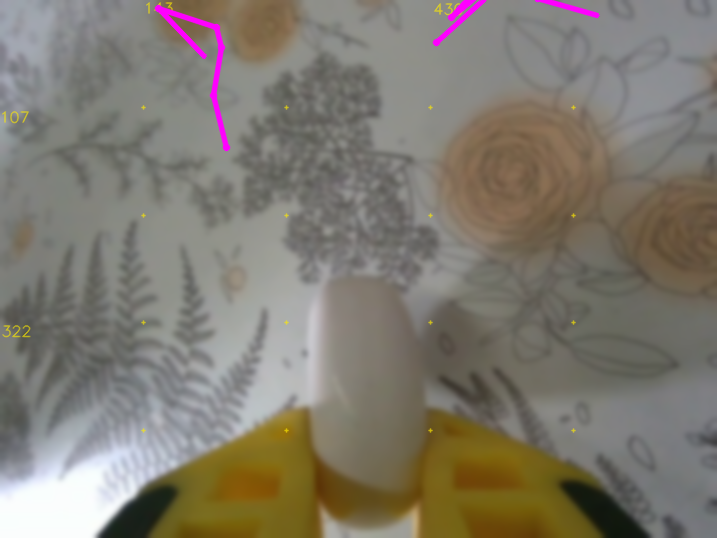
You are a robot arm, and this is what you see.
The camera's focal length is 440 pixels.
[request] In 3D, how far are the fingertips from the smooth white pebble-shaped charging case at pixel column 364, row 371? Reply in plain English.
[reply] The smooth white pebble-shaped charging case at pixel column 364, row 371 is located 3.0 centimeters from the end effector's fingertips.
